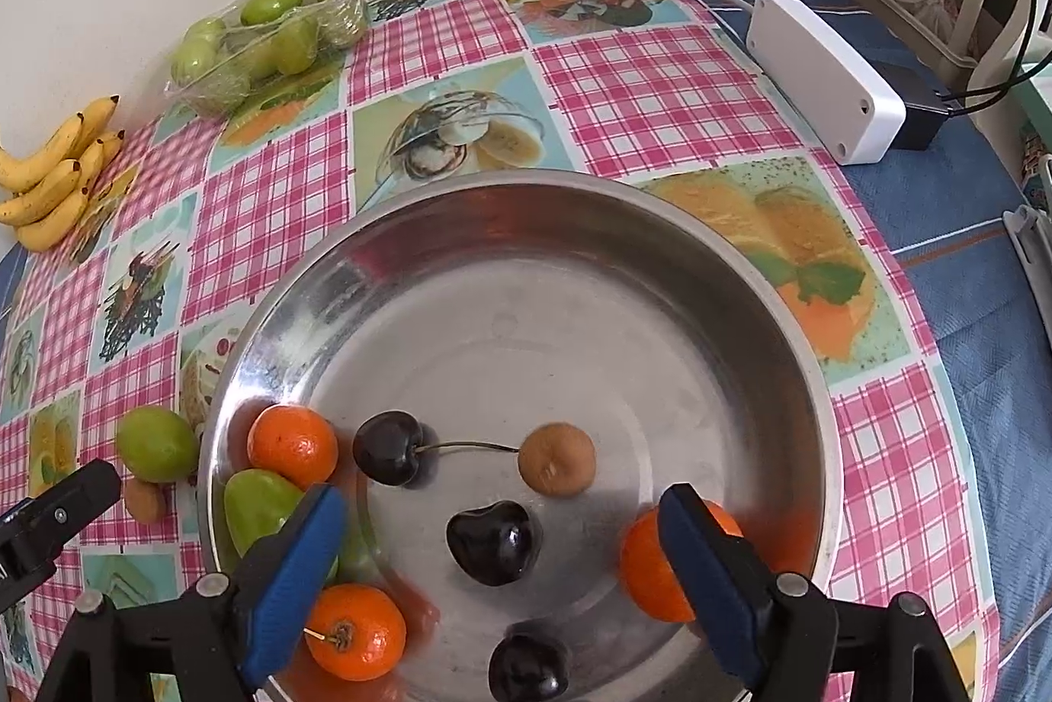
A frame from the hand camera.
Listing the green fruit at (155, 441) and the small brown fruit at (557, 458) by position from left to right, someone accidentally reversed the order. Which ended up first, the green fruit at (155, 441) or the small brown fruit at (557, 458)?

the small brown fruit

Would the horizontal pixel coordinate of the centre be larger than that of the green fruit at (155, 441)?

yes

